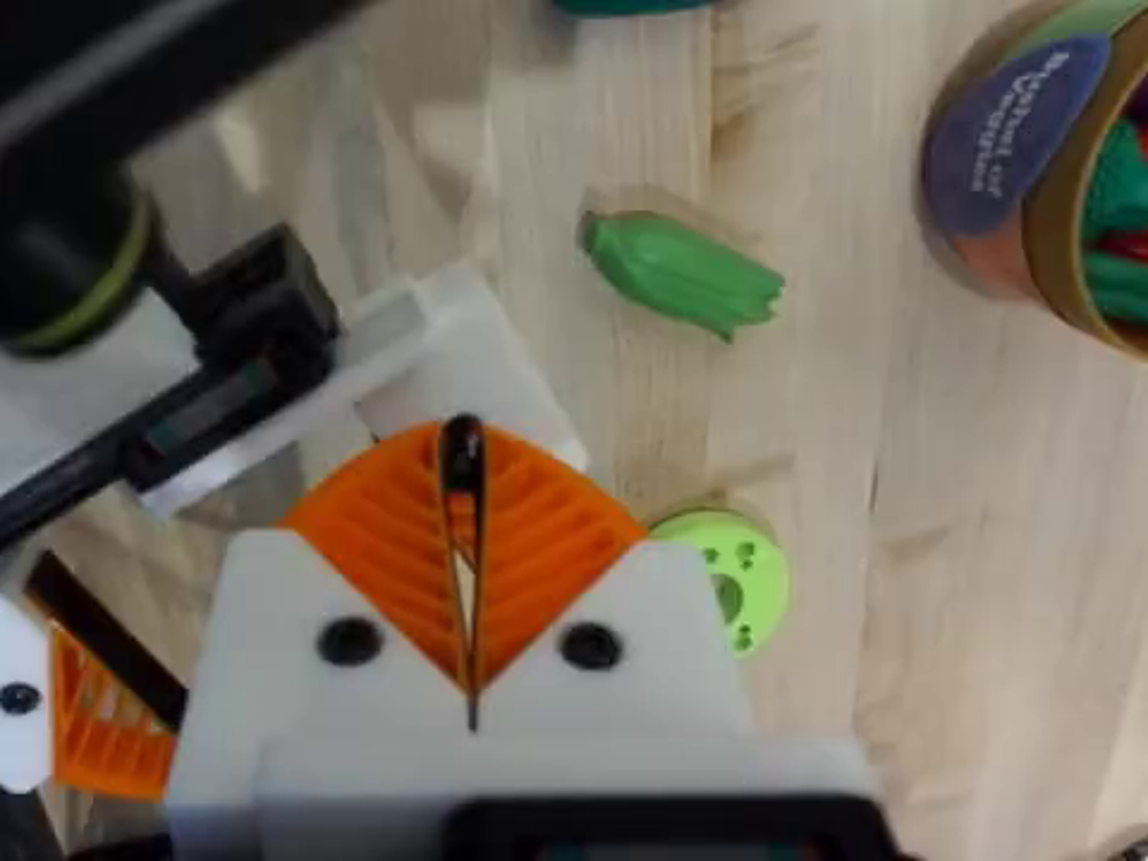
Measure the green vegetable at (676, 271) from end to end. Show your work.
True span: about 8.9 cm
Endpoints: (584, 225), (768, 317)
Span in pixels = sqrt((768 - 584)^2 + (317 - 225)^2) = 206 px
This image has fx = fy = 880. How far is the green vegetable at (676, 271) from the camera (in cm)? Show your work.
Depth = focal length * true span / span in pixels = 880 * 8.9 / 206 = 38.0 cm
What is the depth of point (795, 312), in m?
0.406
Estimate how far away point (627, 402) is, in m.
0.411
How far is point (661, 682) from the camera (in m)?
0.135
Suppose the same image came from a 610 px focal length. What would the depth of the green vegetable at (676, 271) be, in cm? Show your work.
Depth = focal length * true span / span in pixels = 610 * 8.9 / 206 = 26.4 cm
